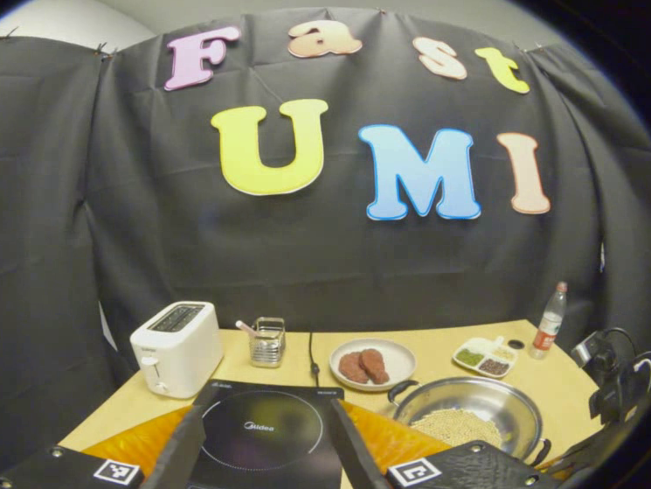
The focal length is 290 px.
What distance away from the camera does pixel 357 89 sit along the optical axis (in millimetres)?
761

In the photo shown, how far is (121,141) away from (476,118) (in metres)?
1.244

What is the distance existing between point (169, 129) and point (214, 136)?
0.582 ft

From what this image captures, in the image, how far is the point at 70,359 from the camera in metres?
0.540

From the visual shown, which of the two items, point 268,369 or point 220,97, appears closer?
point 268,369

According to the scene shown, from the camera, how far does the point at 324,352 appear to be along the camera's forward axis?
2.348 feet

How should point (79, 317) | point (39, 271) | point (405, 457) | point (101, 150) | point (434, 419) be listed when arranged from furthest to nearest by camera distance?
1. point (101, 150)
2. point (79, 317)
3. point (39, 271)
4. point (434, 419)
5. point (405, 457)

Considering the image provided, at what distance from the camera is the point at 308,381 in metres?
0.580

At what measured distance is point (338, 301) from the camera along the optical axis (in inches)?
33.62

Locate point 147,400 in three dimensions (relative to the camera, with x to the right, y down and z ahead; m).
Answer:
(-0.383, 0.394, 0.436)

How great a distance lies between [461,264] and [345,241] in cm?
40.0

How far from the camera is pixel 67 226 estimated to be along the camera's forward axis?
63.7 cm

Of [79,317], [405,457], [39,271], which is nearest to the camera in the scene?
[405,457]

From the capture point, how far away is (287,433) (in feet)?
1.164

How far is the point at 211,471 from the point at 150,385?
30.5 centimetres

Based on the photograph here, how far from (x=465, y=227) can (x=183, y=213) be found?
0.901m

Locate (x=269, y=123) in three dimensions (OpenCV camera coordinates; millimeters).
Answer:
(-150, -422, 772)

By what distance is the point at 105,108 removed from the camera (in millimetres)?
723

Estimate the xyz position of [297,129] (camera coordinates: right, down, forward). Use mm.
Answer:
(-67, -387, 767)

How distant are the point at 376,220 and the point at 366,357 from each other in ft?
1.428

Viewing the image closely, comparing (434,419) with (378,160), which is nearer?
(434,419)

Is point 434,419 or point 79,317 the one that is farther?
point 79,317

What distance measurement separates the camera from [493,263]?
84.5 centimetres
